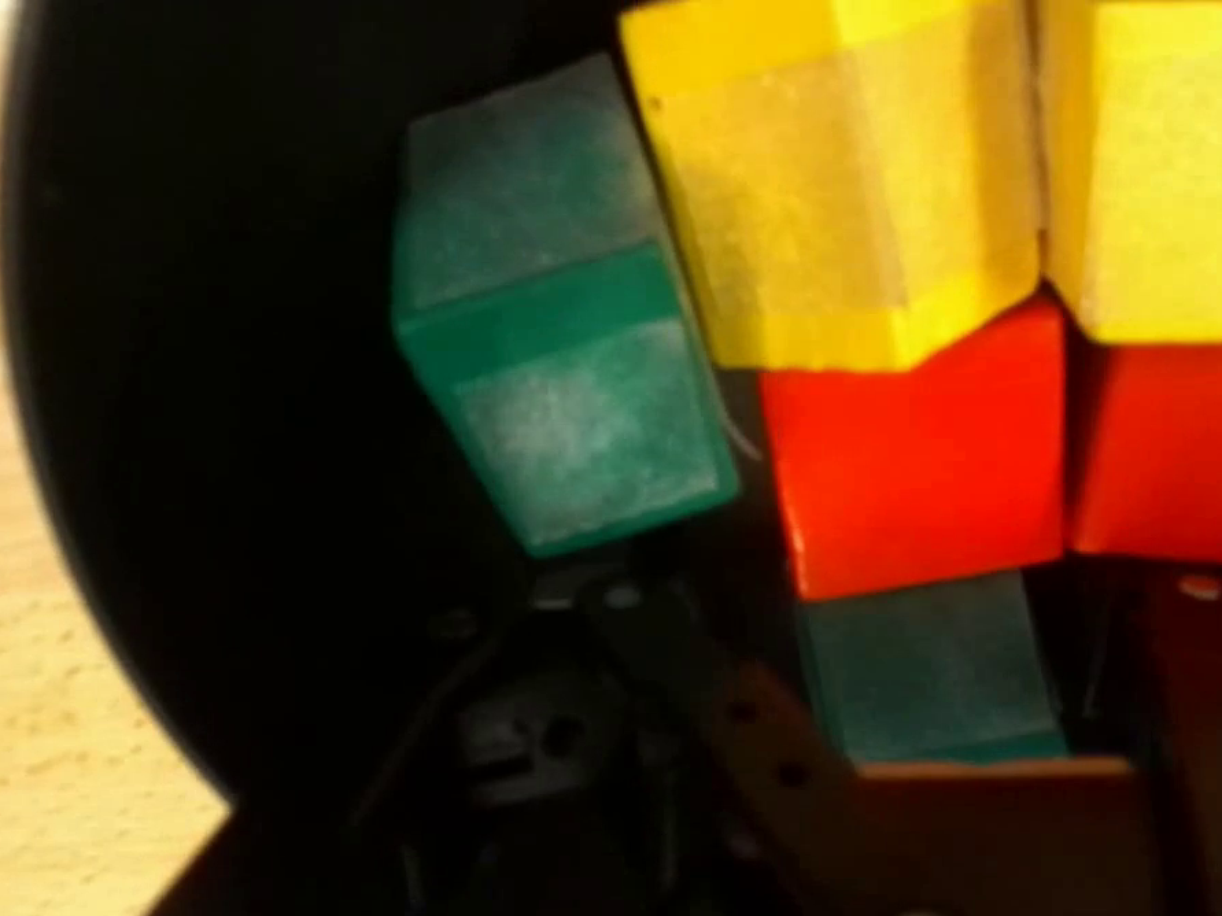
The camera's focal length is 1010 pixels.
Kindly provide the distance between the orange-red block at pixel (1211, 423) and the green block at pixel (541, 310). Reply in plain English. Straight-line distance, the orange-red block at pixel (1211, 423) to the green block at pixel (541, 310): 7 cm.
narrower than 5 cm, the green block at pixel (541, 310)? (yes/no) Yes.
Check the length of the green block at pixel (541, 310). Use a full sentence. The longest measurement of the green block at pixel (541, 310) is around 5 cm.
Please report the distance between the lens and the orange-red block at pixel (1211, 423). Use a full sentence. From the viewpoint of this photo, the orange-red block at pixel (1211, 423) is 11 cm away.
Looking at this photo, is the green block at pixel (541, 310) or the red block at pixel (918, 454) farther from where the picture was taken? Use a full sentence. Comparing the green block at pixel (541, 310) with the red block at pixel (918, 454), the object at greater depth is the red block.
